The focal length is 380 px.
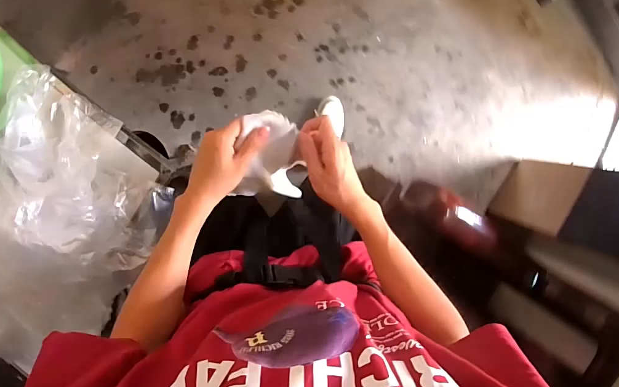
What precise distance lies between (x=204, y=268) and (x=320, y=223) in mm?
203

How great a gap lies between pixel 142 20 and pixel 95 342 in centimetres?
123.6

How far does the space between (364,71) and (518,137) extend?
72.6cm

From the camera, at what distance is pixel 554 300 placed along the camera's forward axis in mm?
883

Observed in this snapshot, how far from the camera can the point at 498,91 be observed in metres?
1.400

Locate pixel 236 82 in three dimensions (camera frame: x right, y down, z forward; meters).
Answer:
(-0.262, -0.397, 1.301)

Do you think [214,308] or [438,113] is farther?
[438,113]

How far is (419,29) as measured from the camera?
133.1cm

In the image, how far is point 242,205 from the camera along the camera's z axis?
0.663m

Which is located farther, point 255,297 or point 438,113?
point 438,113

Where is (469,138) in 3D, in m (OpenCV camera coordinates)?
(0.649, -0.215, 1.416)

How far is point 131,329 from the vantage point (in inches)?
14.74

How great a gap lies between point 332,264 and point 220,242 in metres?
0.195

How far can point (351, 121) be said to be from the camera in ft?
4.590

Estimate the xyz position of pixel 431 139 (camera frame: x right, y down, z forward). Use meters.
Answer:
(0.474, -0.207, 1.405)

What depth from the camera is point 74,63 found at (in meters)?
1.151

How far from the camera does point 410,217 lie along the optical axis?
986mm

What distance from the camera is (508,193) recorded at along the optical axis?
135.1 cm

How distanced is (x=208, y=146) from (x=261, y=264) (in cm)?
16.9

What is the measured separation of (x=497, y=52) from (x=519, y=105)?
0.246 m
